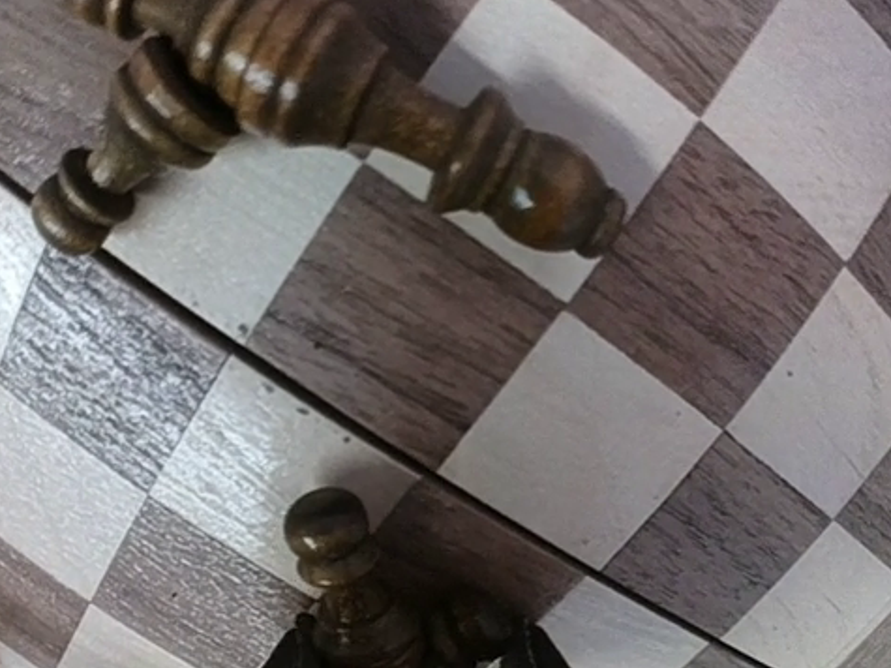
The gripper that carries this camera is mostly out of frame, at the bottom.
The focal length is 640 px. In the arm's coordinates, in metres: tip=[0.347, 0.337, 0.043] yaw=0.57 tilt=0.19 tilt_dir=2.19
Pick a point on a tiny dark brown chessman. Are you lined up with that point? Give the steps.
Tiny dark brown chessman: pixel (276, 53)
Where the gripper would land: (414, 654)
Gap right in the picture ≈ -0.012 m
Gap up in the picture ≈ 0.086 m
Picture right, in the arm's axes = (cos(yaw), sin(yaw)) = (cos(0.57), sin(0.57)) = (0.842, 0.540)
Picture up, in the arm's axes = (-sin(yaw), cos(yaw)) = (-0.540, 0.842)
Move = gap right × picture right + gap up × picture up = -0.012 × (0.842, 0.540) + 0.086 × (-0.540, 0.842) = (-0.057, 0.066) m
Target = tip + move = (0.347, 0.337) + (-0.057, 0.066) = (0.290, 0.403) m
Length of the move = √((-0.057)² + 0.066²) = 0.087 m
Lined up (within 0.02 m)? 0.087 ≥ 0.02, so no
